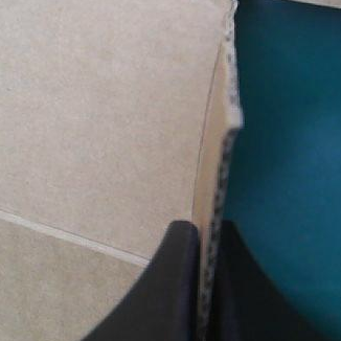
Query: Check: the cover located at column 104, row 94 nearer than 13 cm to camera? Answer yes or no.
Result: no
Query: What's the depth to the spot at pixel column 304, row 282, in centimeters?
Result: 19.2 cm
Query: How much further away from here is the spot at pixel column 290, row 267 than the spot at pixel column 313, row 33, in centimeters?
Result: 4.0 cm
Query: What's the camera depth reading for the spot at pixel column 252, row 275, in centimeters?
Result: 9.4 cm
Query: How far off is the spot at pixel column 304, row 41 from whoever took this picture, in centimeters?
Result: 15.4 cm
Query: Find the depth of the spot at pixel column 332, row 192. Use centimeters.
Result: 17.3 cm
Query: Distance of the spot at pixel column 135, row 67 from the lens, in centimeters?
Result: 17.7 cm
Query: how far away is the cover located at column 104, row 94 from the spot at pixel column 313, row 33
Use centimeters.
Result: 7.7 cm
